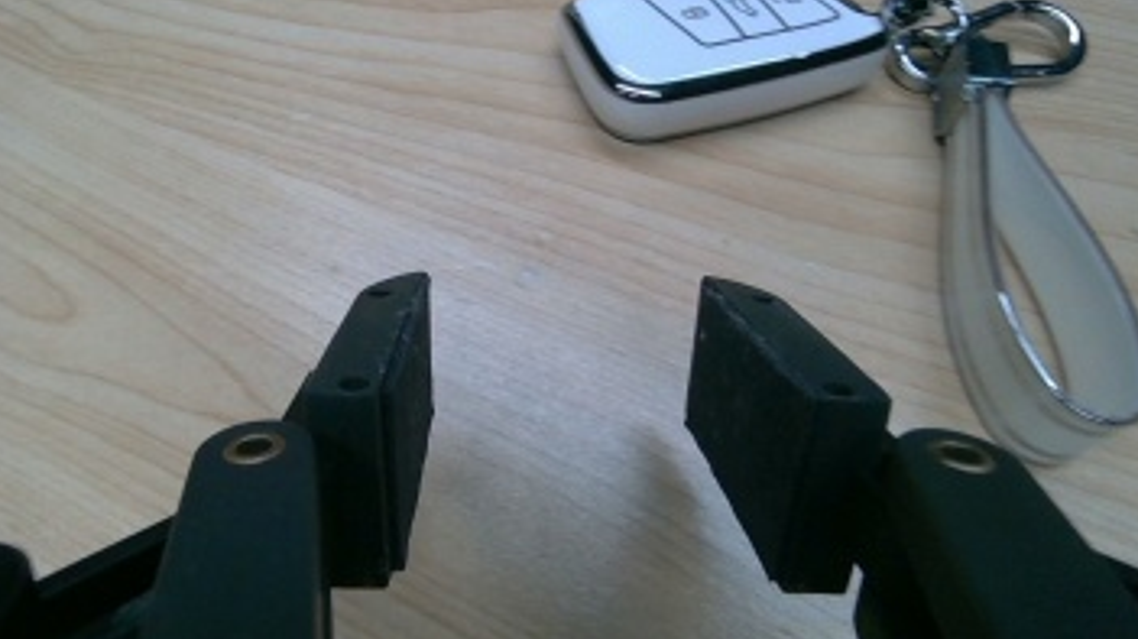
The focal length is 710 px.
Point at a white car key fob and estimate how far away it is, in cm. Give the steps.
Location: (708, 53)
Opposite edges: (574, 75), (881, 19)
Apparent size = √((881 − 574)² + (75 − 19)²) = 312 px
True size ≈ 6.7 cm
Depth = focal length × true size / apparent size = 710 × 6.7 / 312 = 15.2 cm
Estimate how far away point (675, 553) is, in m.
0.109
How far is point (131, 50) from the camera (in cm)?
17.4
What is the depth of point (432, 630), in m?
0.104
